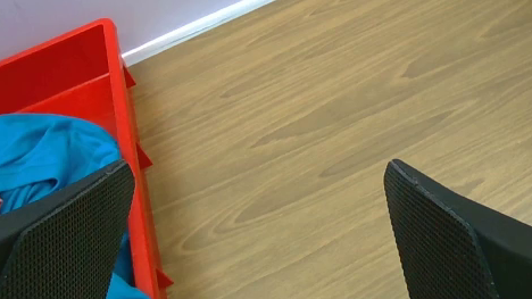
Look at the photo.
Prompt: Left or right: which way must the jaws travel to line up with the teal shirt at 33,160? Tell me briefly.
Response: Relative to my fingers, the teal shirt at 33,160 is on my left.

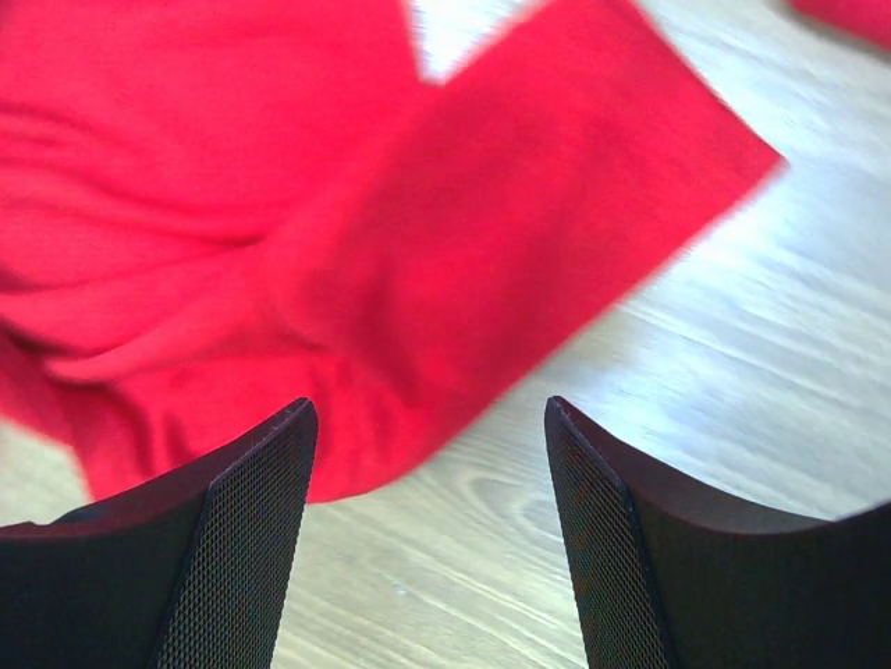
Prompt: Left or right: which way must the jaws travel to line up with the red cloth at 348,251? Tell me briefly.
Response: Relative to my fingers, the red cloth at 348,251 is on my left.

